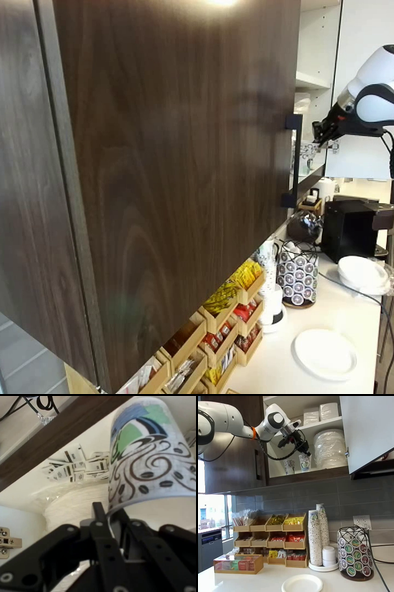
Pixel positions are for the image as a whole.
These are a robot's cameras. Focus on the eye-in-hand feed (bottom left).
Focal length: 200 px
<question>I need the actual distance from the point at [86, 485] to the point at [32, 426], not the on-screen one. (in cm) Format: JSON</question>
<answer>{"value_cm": 77.9}</answer>
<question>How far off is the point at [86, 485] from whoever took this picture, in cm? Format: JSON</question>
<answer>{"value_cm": 32.8}</answer>
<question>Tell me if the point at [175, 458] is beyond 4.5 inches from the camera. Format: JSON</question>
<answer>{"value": true}</answer>
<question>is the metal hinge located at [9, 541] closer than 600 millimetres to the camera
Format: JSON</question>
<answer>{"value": true}</answer>
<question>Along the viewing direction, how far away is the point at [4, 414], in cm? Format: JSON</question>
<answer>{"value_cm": 92.2}</answer>
